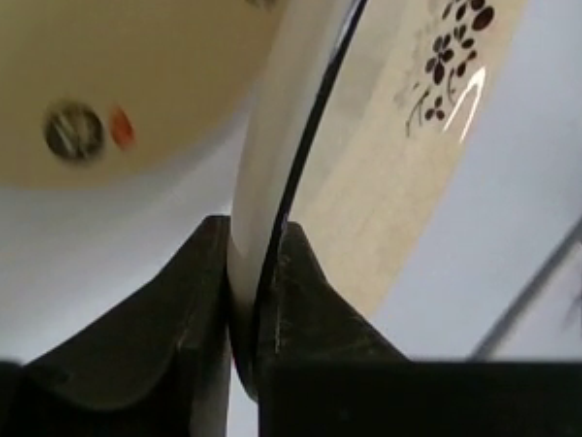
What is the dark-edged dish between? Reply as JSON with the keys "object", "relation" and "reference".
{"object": "dark-edged dish", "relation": "between", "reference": "black gripper fingers"}
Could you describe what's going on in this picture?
A black gripper is holding a cream dish with a dark edge and a dark floral pattern over a pale surface. Part of another cream or tan piece with a round dark mark and a reddish mark shows at the upper left, and a thin grey rod-like thing runs along the right side.
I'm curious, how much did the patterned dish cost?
I can't tell its price from a photo.
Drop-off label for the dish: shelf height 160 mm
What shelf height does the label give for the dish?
160 mm
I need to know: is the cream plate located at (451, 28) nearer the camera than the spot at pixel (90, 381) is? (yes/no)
No.
